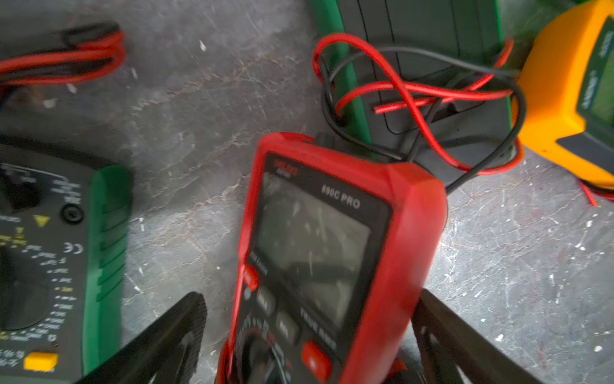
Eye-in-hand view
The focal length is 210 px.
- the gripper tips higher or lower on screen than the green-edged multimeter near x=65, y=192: Lower.
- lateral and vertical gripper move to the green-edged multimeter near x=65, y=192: Left by 11.5 centimetres / up by 3.8 centimetres.
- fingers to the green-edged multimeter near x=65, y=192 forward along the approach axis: 2.7 centimetres.
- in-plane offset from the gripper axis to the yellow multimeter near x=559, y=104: Right by 12.2 centimetres / up by 7.3 centimetres.
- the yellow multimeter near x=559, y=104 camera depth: 10.3 centimetres.
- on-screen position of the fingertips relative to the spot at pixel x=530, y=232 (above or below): Below.
